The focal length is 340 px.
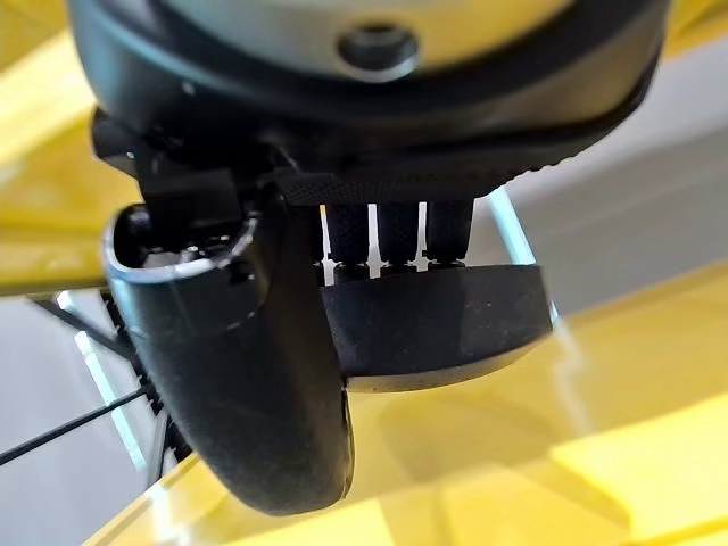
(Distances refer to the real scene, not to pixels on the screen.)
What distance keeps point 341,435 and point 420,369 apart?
0.026 meters

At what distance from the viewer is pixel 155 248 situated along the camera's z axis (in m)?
0.062

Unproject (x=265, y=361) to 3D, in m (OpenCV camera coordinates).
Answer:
(-0.018, 0.014, 0.065)

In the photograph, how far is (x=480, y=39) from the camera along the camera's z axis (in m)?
0.042

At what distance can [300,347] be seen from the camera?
69 mm

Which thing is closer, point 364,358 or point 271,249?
point 271,249

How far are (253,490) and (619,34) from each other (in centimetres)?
10.5

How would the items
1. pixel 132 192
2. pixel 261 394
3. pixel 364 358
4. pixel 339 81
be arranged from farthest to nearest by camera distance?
pixel 132 192
pixel 364 358
pixel 261 394
pixel 339 81

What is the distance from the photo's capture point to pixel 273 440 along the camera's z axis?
0.074m

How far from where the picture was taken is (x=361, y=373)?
0.093m

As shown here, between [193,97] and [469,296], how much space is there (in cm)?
7.8

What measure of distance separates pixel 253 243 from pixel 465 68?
41 millimetres

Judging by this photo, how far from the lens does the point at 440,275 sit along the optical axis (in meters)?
0.096

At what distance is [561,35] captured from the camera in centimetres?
4.0

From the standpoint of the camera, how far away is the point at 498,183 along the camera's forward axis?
0.074 meters

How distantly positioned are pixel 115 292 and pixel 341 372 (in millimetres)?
54

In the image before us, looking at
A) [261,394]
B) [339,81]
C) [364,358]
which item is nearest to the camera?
[339,81]

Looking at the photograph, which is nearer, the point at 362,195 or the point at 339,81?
the point at 339,81

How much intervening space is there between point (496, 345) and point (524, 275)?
0.93 inches

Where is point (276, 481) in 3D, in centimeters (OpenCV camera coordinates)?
(-2.0, 4.6, 8.0)

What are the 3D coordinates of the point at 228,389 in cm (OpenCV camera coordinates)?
(-2.6, 2.0, 6.6)

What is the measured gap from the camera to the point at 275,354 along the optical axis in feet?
0.214

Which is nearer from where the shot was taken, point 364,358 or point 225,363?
point 225,363
